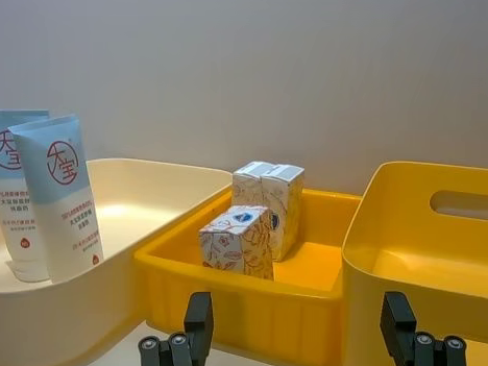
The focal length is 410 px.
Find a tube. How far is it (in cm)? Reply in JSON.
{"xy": [49, 146], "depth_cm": 33.6}
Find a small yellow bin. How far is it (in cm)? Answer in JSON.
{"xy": [286, 319], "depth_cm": 31.1}
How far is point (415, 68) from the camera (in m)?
0.45
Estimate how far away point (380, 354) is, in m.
0.25
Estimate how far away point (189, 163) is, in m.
0.59
